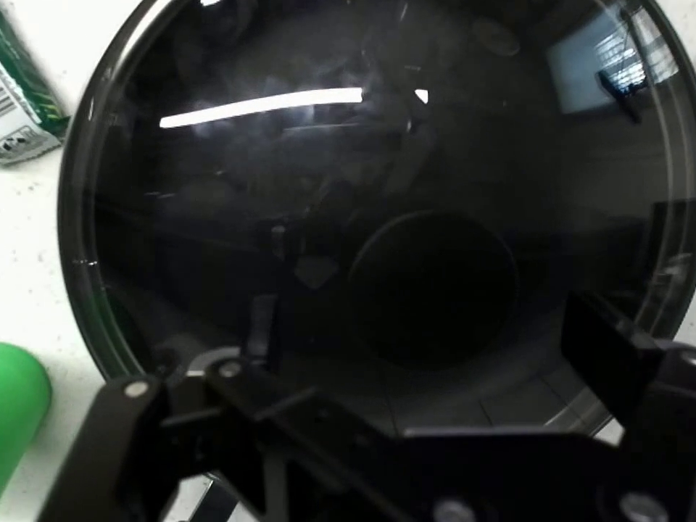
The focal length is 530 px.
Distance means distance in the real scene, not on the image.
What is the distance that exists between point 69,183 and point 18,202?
0.087 metres

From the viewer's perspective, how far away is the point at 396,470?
7.8 cm

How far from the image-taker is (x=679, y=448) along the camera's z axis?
8.3 cm

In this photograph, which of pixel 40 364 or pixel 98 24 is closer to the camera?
pixel 98 24

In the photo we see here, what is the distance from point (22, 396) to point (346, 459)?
24.7cm

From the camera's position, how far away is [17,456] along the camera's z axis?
0.805 ft

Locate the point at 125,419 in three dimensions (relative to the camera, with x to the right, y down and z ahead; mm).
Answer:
(-41, 29, 95)

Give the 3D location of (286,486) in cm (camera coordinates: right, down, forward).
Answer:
(-1.1, 3.9, 9.1)

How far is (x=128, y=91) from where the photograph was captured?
205mm

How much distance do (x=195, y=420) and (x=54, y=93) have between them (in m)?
0.218

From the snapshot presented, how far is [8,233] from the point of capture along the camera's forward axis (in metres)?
0.267

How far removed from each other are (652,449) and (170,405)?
86 mm

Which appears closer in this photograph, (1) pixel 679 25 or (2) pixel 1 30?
(2) pixel 1 30

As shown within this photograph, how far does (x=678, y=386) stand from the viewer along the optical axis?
0.103 metres

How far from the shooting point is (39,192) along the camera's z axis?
0.263 m

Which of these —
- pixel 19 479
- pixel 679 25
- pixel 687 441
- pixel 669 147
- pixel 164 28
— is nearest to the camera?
pixel 687 441

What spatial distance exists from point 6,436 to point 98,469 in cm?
19.6

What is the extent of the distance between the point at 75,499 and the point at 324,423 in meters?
0.039

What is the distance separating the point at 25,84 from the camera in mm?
229

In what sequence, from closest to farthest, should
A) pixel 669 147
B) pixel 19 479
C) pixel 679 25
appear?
1. pixel 669 147
2. pixel 679 25
3. pixel 19 479

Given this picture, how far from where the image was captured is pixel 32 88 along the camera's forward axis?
0.231 metres

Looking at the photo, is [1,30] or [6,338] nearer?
[1,30]

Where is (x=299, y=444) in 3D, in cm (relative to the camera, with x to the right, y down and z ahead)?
(-0.8, 2.9, 8.5)
